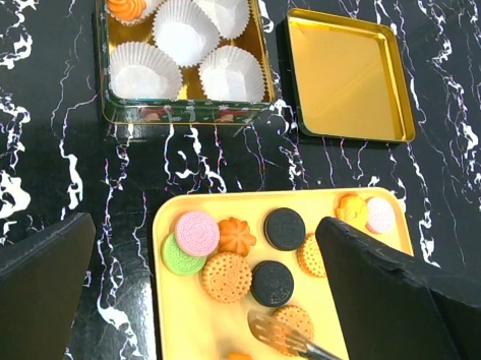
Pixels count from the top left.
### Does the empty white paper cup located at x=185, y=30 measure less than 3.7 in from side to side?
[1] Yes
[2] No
[1] Yes

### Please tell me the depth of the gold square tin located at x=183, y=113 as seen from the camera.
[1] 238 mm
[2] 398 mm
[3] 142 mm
[2] 398 mm

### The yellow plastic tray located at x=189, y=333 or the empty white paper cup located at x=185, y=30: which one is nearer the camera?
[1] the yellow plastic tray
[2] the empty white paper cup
[1] the yellow plastic tray

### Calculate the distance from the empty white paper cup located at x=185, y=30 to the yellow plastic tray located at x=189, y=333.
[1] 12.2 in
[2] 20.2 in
[1] 12.2 in

